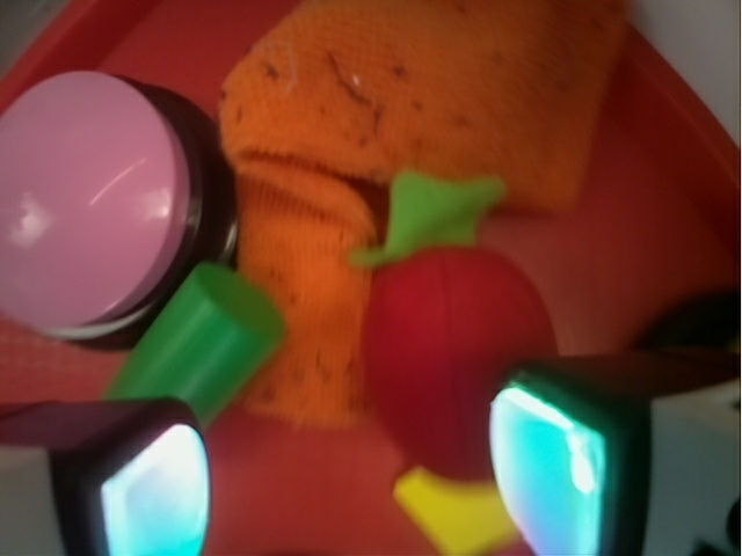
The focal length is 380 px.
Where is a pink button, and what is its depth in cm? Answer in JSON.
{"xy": [82, 197], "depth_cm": 9.2}
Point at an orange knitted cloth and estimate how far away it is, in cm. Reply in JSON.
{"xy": [429, 104], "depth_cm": 8.6}
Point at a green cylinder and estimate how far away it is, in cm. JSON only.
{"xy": [197, 346], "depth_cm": 8.7}
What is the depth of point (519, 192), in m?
0.102
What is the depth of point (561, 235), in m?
0.116
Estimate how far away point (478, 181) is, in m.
0.091
